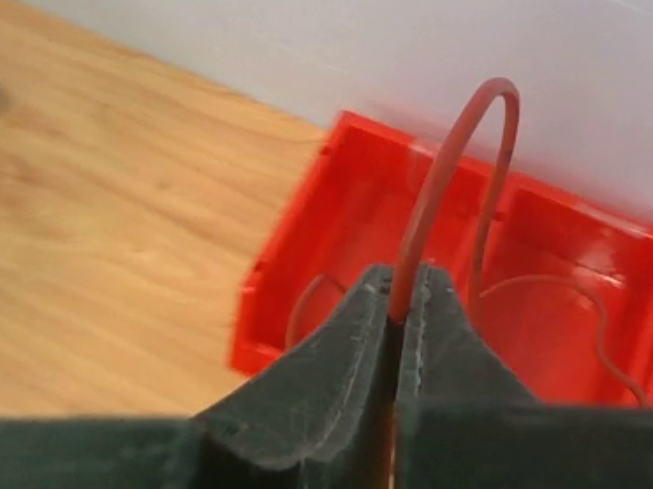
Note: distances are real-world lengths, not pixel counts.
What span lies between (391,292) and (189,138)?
50.4 cm

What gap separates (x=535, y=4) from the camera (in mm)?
366

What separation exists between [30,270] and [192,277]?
0.117m

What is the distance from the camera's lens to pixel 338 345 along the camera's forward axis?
0.101m

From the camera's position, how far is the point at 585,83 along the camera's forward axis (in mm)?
397

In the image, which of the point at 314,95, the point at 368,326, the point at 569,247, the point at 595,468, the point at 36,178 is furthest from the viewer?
the point at 36,178

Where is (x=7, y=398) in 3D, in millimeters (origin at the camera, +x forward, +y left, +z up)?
(538, 208, -101)

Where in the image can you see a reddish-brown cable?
[423, 215]

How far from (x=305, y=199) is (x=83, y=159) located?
0.214 metres

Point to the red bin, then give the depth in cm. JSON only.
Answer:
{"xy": [294, 236], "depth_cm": 49.5}

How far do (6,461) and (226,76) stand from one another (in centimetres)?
59.0

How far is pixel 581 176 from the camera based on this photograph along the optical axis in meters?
0.472

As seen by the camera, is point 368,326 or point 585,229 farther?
point 585,229

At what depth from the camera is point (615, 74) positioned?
0.378 meters

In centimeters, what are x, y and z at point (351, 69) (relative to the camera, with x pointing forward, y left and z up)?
(50.3, -1.8, 11.8)

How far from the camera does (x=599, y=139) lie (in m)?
0.430

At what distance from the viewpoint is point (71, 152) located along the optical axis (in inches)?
24.01

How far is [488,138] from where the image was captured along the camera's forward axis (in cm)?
48.4

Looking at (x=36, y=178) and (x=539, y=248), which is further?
(x=36, y=178)
